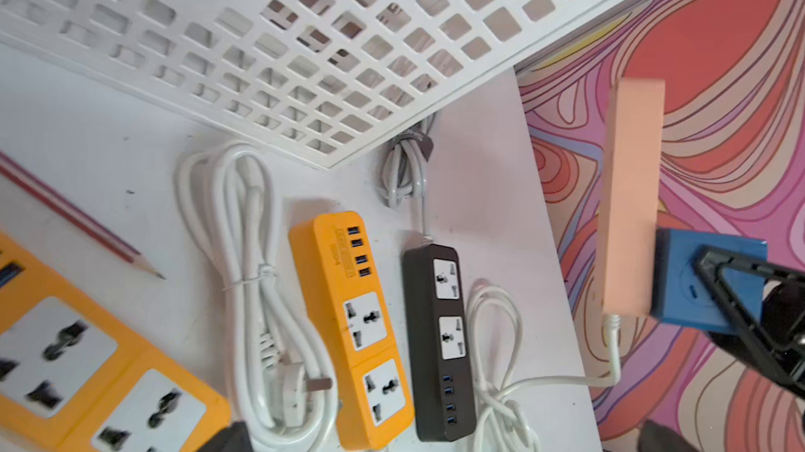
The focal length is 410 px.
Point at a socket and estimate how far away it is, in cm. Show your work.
Location: (433, 286)
Edges: (409, 345), (466, 340)
Apparent size = sqrt((466 - 409)^2 + (345 - 340)^2) = 57 px
Physical size: about 5.2 cm
Depth = focal length * physical size / apparent size = 410 * 5.2 / 57 = 37.4 cm
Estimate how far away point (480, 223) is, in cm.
53.5
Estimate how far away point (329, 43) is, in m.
0.229
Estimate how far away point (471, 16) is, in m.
0.220
